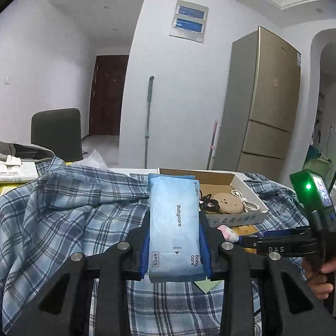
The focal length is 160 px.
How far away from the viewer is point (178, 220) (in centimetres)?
10.0

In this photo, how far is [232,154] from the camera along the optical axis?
125.0 cm

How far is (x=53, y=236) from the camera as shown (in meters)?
0.195

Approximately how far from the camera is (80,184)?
27.9cm

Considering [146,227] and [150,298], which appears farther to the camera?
[150,298]

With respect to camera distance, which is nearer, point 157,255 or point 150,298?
point 157,255

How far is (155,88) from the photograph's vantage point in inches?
50.31

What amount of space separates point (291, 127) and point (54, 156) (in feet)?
5.226

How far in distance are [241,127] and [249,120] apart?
0.113 m

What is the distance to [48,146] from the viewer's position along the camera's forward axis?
771mm

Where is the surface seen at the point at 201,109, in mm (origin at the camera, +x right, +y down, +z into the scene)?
(307, -552, 1401)

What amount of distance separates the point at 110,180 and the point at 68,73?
115.29 inches

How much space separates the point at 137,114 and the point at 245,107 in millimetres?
902

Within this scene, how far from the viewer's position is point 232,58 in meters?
1.180

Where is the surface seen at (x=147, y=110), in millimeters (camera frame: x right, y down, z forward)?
(-188, -512, 1344)

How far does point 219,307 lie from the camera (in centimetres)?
13.7

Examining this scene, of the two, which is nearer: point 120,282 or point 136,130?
point 120,282
